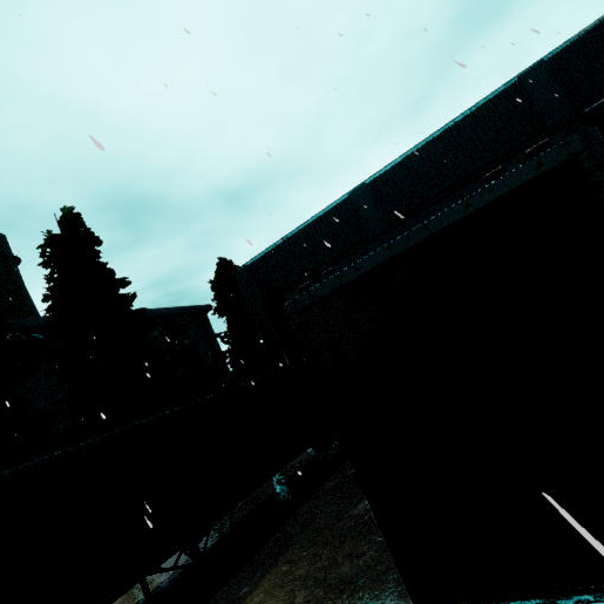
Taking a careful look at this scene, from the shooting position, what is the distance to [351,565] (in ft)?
19.0

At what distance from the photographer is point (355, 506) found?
26.4 ft

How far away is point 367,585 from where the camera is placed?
5087 millimetres

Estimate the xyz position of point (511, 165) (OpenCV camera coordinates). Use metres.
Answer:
(1.31, -0.84, 2.25)

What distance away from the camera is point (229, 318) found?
23824mm

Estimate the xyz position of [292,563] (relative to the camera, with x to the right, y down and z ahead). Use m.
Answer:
(-0.14, 4.81, 6.81)

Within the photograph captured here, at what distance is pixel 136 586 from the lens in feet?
31.4

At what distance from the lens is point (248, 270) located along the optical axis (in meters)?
21.3

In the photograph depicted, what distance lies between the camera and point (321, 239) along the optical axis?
62.3 feet

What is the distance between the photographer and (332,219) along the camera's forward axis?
18.7 metres

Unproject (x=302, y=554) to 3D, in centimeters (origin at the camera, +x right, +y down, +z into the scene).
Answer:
(3, 478, 701)

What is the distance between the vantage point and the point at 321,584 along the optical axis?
18.6 ft
